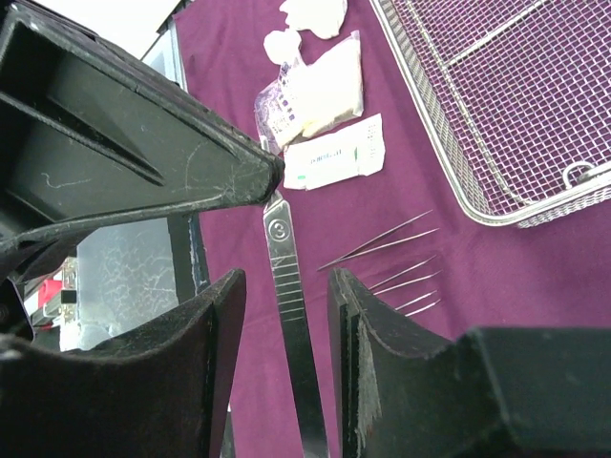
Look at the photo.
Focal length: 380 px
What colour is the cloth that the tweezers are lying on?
The cloth is purple.
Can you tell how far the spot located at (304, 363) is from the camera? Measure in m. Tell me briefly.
Approximately 0.122m.
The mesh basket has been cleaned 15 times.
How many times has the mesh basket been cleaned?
The mesh basket has been cleaned 15 times.
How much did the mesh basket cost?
The photo doesn't show what the mesh basket cost, so I can't tell.
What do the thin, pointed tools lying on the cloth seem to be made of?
They seem to be made of metal.
